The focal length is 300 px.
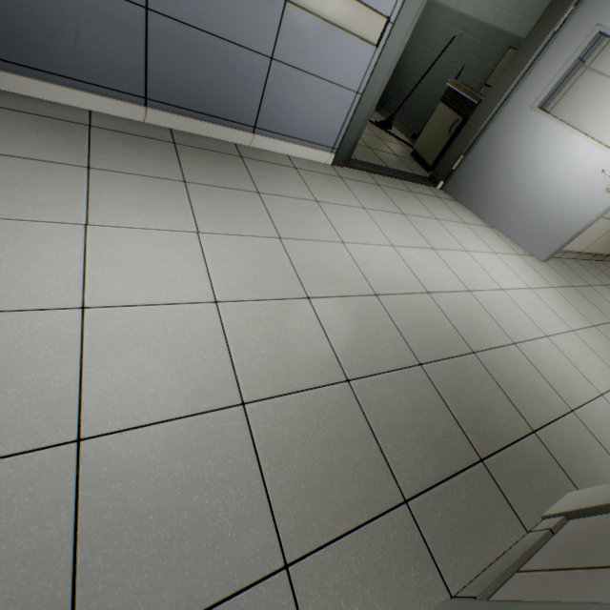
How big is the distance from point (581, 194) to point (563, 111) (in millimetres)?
1140

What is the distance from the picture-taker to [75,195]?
1.52 m

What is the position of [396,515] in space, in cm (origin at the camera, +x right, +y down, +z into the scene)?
(33, 75, 109)

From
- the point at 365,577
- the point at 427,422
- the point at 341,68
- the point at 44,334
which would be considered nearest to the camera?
the point at 365,577

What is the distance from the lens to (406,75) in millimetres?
5191

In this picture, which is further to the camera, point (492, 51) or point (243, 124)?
point (492, 51)

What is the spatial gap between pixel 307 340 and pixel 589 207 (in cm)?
349

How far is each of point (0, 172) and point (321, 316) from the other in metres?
1.67

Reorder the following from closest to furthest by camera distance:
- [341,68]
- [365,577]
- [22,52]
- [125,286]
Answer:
[365,577] → [125,286] → [22,52] → [341,68]

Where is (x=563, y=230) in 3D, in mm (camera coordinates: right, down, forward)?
(2776, -803, 3271)

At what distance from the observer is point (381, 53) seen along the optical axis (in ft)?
8.04

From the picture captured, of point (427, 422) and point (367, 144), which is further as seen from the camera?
point (367, 144)

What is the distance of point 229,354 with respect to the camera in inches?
49.8

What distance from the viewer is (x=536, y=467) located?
1.49 m

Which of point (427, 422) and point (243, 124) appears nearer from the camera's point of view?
point (427, 422)

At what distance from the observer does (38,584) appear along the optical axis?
0.70 meters

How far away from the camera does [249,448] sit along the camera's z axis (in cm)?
105

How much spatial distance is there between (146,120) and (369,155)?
8.34 feet

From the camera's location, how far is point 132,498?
855 millimetres

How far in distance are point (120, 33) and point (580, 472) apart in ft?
11.8

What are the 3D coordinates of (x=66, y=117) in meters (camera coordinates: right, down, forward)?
(-1.50, -1.17, 1.91)

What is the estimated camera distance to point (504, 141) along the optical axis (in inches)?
130

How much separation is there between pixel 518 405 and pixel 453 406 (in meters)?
0.51
